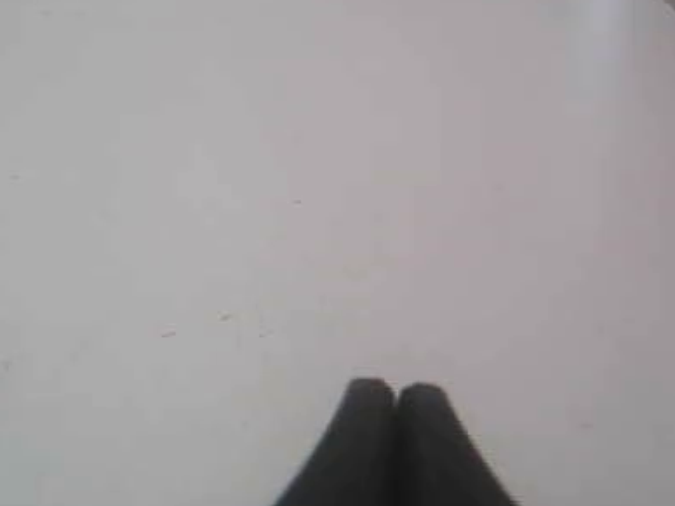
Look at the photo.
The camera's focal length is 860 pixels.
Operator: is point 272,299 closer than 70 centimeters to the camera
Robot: Yes.
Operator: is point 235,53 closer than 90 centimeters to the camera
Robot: Yes.
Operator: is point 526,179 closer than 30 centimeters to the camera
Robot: No.
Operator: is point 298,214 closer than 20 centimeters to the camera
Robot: No.
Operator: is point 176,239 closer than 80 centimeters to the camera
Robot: Yes.
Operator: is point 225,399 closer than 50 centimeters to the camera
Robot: Yes.
